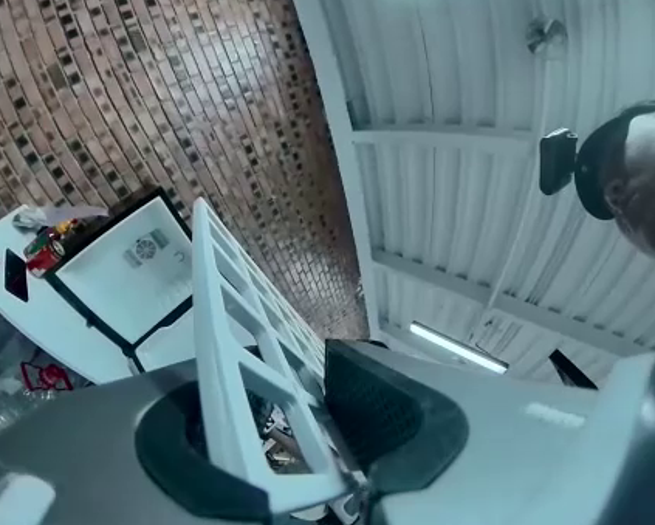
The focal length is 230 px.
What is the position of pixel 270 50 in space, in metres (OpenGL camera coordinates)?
(-0.284, 1.173, -0.960)

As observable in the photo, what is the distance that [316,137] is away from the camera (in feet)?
4.801

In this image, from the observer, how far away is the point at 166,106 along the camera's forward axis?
0.729 meters

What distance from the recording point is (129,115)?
2.069 ft

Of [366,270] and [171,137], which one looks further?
[366,270]

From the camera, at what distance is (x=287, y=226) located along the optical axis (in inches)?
61.50

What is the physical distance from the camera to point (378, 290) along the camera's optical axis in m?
3.504

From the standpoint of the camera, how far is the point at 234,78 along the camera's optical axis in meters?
0.896

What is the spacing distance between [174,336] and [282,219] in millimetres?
1002

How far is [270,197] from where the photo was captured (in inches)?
53.51

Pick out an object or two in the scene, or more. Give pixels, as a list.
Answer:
- shelf (245, 339)

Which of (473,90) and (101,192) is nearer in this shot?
(101,192)

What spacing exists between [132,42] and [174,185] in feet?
2.201

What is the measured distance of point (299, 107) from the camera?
1.264m

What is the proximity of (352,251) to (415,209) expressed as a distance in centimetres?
73.5

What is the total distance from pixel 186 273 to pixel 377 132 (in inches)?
64.03

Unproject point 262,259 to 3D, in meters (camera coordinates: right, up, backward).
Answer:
(-0.424, 0.016, -1.492)

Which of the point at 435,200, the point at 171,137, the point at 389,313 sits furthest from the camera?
the point at 389,313
